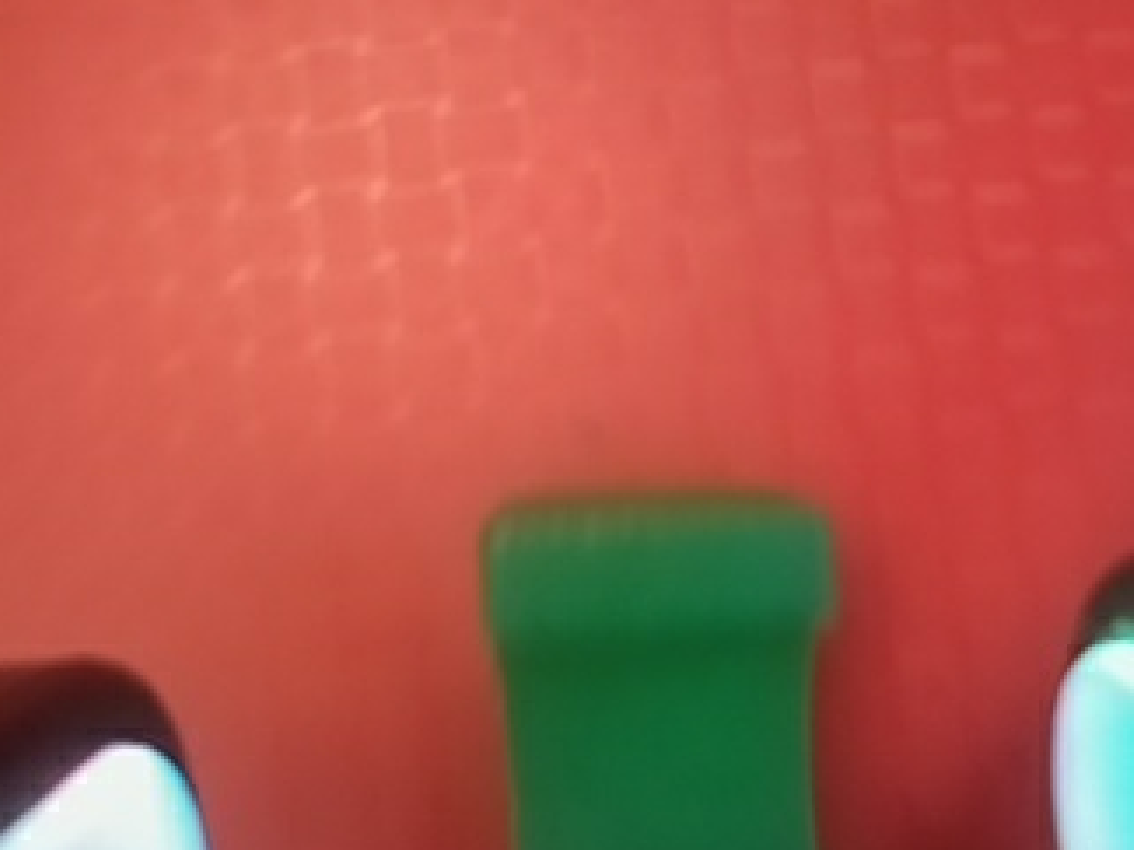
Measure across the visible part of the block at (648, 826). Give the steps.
Real span ≈ 2.8 cm
Edge pixels: (514, 834), (818, 817)
Span in the image = √((818 − 514)² + (834 − 817)²) = 304 px
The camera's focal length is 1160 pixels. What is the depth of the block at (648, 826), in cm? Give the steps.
Distance = focal length × real span / span in the image = 1160 × 2.8 / 304 = 10.7 cm
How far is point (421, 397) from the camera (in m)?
0.128
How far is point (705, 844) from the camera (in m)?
0.104
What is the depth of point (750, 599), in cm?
9.8
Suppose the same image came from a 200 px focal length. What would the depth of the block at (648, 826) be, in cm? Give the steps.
Distance = focal length × real span / span in the image = 200 × 2.8 / 304 = 1.8 cm
